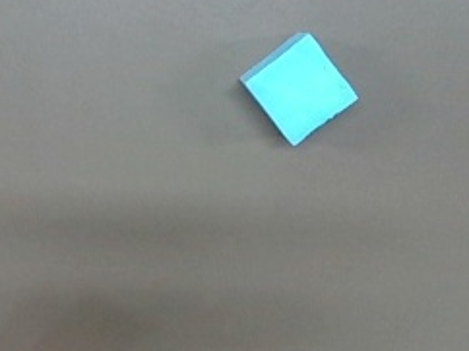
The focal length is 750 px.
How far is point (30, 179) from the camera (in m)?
0.620
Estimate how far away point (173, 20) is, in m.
0.602
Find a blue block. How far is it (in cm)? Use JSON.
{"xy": [303, 90], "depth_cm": 54.8}
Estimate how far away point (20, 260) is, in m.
0.629
